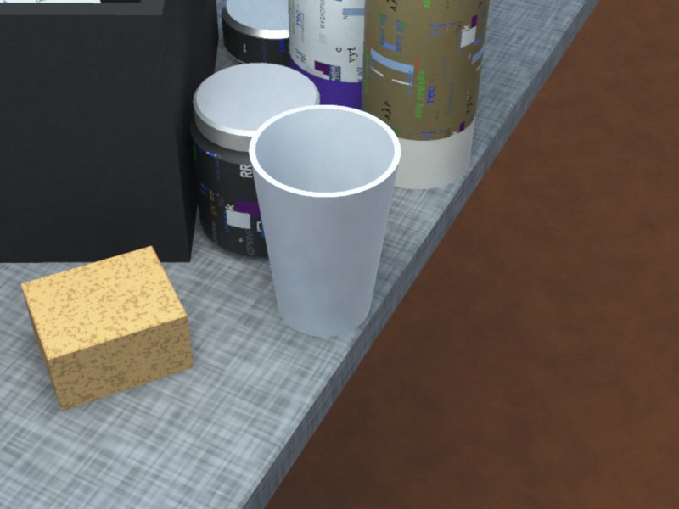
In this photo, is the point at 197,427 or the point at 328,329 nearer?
the point at 197,427

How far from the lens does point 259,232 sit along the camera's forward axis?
0.62 meters

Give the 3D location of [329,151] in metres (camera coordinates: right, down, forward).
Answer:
(-0.005, -0.057, 0.578)

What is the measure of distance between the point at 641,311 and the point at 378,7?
138.2cm

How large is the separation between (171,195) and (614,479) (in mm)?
1197

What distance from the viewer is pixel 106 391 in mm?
555

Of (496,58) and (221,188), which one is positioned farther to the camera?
(496,58)

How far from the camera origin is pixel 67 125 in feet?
1.85

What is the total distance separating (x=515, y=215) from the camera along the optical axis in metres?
2.06

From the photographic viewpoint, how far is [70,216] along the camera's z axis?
610 millimetres

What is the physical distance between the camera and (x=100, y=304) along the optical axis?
0.55m

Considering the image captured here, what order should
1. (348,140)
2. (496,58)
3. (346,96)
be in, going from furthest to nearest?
(496,58) → (346,96) → (348,140)

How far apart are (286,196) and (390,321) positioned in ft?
4.42

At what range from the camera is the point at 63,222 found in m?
0.61

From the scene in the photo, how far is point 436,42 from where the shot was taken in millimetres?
615

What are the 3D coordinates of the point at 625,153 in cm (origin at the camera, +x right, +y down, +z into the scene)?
(60.9, -21.4, 221.5)

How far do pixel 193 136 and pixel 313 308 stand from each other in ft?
0.41
